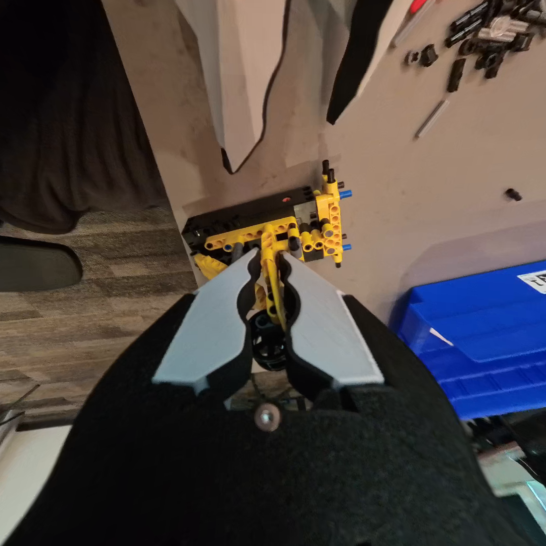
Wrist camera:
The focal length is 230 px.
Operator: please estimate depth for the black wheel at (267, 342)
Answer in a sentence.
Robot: Looking through the camera, the black wheel at (267, 342) is about 119 millimetres away.
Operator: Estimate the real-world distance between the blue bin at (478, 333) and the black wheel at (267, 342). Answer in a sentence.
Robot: A straight line from the blue bin at (478, 333) to the black wheel at (267, 342) would be 222 millimetres long.
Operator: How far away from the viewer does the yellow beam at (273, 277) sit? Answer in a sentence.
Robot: Measured from the camera, the yellow beam at (273, 277) is 120 millimetres away.
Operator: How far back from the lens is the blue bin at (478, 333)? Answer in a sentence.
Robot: The blue bin at (478, 333) is at a depth of 217 millimetres.
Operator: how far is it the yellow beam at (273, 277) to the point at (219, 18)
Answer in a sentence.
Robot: The distance from the yellow beam at (273, 277) to the point at (219, 18) is 93 millimetres.
